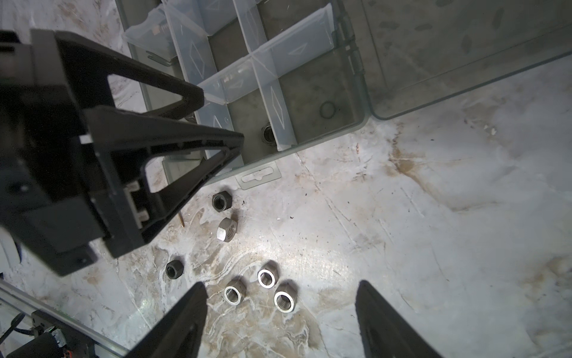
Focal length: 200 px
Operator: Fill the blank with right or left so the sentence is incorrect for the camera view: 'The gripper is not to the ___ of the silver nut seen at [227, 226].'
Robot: right
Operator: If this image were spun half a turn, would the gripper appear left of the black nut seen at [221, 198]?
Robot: yes
